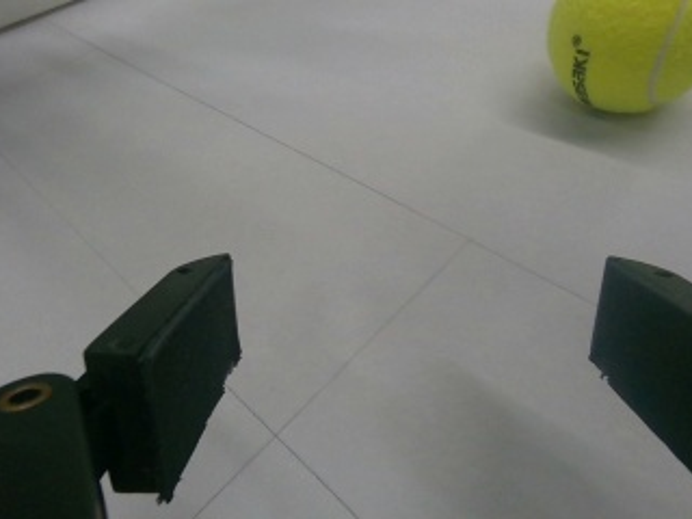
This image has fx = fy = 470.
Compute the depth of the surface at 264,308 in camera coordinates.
6.4 inches from the camera.

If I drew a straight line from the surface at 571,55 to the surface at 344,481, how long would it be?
Estimated: 6.9 inches.

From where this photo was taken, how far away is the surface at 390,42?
The surface at 390,42 sits about 10.9 inches away.

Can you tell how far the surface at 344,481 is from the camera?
4.8 inches, roughly.

